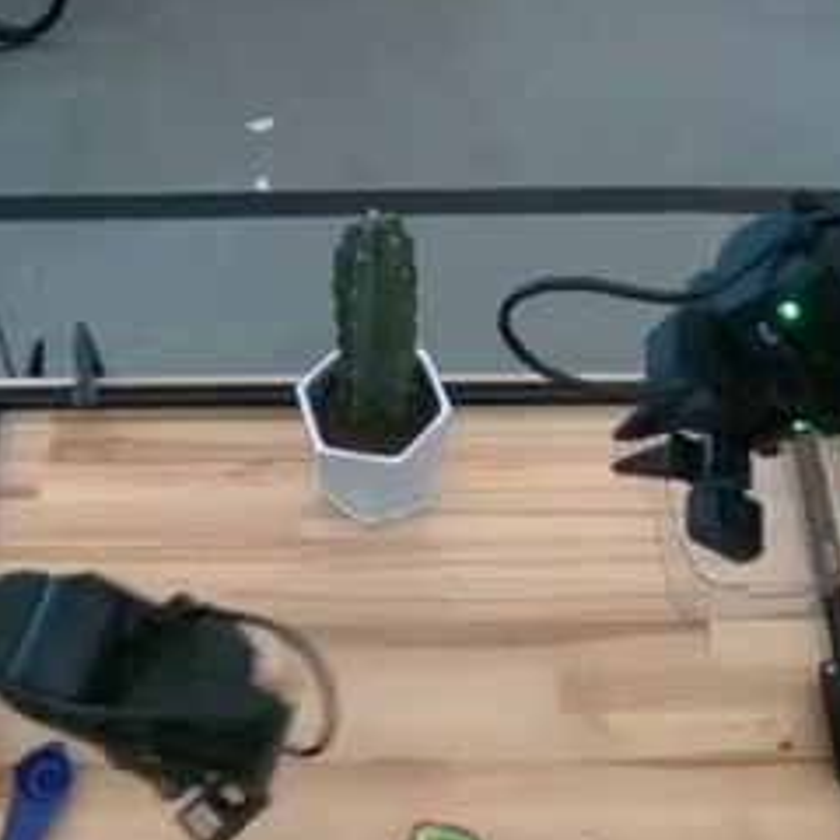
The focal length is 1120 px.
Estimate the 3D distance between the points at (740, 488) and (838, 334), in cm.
11.2
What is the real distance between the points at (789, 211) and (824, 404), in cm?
11.0
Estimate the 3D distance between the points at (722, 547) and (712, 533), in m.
0.017
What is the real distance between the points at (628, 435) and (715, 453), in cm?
9.0
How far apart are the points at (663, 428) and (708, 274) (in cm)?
10.1
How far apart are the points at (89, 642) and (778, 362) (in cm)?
40.5
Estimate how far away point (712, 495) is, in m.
0.633
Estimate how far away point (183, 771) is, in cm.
71.3
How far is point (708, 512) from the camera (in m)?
0.629
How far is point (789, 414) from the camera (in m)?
0.627
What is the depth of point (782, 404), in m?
0.621
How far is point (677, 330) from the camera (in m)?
0.618
